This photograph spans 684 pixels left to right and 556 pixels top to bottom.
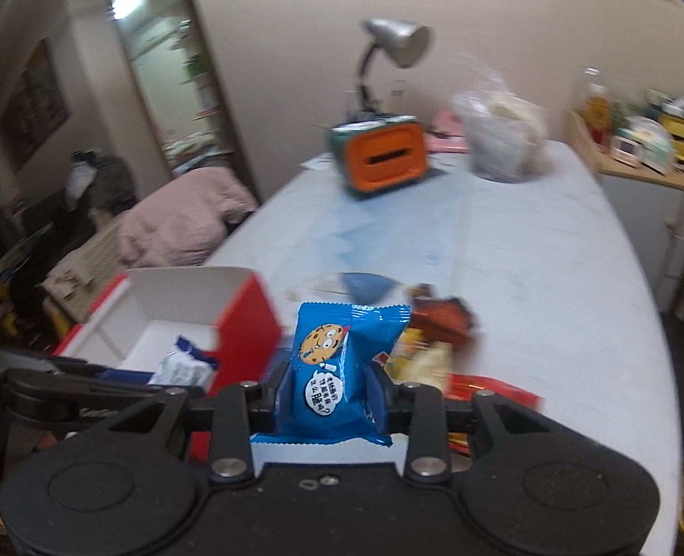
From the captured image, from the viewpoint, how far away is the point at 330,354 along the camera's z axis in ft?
0.475

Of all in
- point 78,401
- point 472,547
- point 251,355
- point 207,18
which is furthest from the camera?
point 207,18

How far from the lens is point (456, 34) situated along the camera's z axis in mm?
791

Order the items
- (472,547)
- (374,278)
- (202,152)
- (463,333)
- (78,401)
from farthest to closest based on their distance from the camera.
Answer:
(202,152)
(374,278)
(463,333)
(78,401)
(472,547)

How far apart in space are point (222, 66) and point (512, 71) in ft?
3.562

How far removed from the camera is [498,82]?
25.26 inches

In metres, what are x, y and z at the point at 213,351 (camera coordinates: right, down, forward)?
(-0.127, 0.073, 0.313)

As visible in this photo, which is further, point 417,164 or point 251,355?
point 417,164

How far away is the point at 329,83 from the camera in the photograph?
3.468 ft

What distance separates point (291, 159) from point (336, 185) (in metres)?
0.616

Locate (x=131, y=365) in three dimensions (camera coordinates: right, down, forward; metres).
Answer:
(-0.339, 0.139, 0.456)

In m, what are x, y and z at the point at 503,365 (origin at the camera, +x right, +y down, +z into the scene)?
(0.180, 0.095, 0.337)

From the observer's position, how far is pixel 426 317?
13.48 inches

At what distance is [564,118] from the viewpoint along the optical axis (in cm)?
80.3

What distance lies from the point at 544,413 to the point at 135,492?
1.155ft

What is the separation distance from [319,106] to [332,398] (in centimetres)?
121.2

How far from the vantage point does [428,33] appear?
0.660 metres

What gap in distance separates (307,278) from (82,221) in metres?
1.859

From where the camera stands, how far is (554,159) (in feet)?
2.362

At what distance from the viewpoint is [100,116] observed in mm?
1515

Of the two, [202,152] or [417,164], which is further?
[202,152]

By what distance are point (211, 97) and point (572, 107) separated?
3052mm
